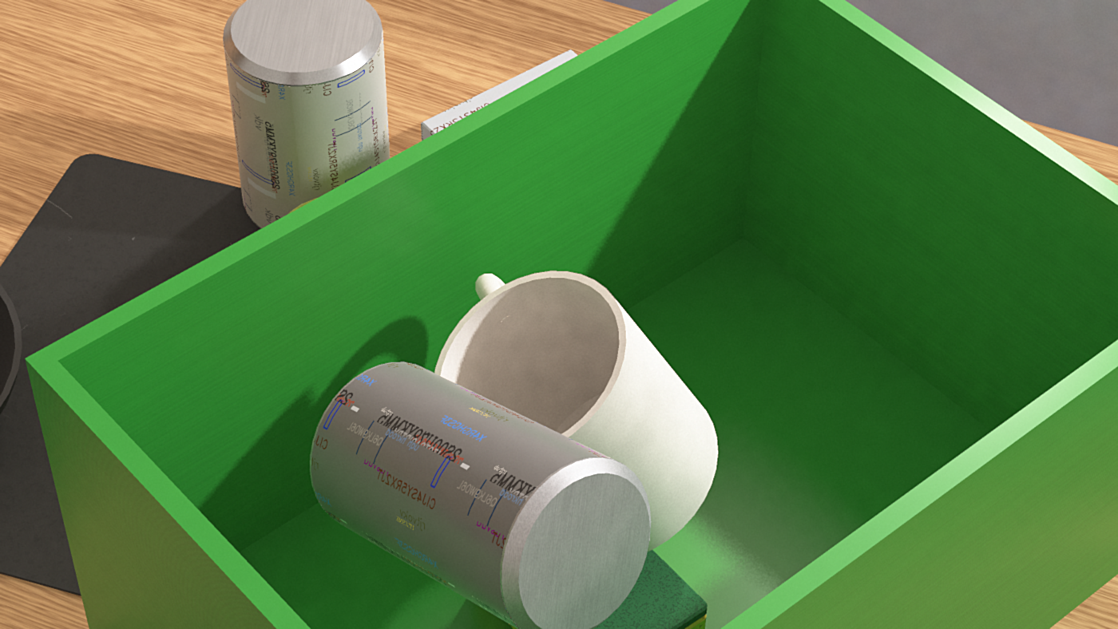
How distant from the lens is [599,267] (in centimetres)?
104.1

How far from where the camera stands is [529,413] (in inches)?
37.31

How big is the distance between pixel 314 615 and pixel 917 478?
27.4 cm

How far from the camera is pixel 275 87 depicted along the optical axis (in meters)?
1.032

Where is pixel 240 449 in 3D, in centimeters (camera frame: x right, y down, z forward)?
(-13.1, 5.6, 93.6)

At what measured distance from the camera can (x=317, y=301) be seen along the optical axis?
0.912 meters

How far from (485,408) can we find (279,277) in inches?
5.10

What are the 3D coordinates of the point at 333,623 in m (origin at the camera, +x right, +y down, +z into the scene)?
(-0.095, 0.130, 0.952)

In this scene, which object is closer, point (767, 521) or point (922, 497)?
point (922, 497)

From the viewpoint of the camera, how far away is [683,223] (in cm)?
106.8

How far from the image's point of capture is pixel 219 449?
3.037ft

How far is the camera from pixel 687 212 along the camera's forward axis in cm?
106.5

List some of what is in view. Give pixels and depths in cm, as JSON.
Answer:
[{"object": "can", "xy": [304, 99], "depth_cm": 103.6}]

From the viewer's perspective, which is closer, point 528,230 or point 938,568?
point 938,568

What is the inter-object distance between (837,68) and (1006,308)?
0.419ft

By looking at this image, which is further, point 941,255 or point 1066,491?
point 941,255

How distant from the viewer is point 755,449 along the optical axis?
1021 mm

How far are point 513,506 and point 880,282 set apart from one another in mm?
344
